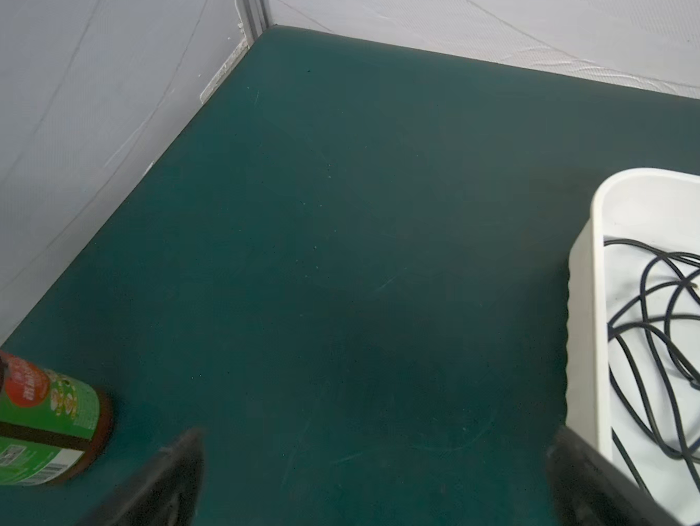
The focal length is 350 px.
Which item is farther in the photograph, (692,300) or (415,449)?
(692,300)

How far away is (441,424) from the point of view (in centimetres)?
22.0

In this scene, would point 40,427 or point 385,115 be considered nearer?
point 40,427

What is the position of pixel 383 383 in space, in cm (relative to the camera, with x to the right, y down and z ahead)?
(2.4, 7.5, 23.5)

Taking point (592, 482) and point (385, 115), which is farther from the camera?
point (385, 115)

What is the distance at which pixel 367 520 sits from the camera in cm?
20.0

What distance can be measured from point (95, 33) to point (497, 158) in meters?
0.372

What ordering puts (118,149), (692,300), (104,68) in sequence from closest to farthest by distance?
(692,300), (104,68), (118,149)

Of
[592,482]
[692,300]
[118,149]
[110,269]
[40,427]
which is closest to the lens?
[592,482]

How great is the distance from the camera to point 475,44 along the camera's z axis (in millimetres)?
413

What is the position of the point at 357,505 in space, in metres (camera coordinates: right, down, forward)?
(0.005, 0.130, 0.204)

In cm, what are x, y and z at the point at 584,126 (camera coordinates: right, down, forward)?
(24.7, -13.3, 34.4)

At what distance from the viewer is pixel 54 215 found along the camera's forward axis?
12.27 inches

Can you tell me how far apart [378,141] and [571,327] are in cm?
23.5

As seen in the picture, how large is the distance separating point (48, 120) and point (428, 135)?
1.071 feet

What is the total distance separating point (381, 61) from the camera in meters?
0.422

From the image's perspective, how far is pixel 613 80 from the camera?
0.383m

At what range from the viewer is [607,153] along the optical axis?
323mm

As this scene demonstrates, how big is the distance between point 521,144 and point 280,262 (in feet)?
0.852

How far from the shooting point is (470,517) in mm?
195

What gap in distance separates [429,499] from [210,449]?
0.136 m

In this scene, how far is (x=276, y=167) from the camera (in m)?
0.343

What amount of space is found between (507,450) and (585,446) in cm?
15.1
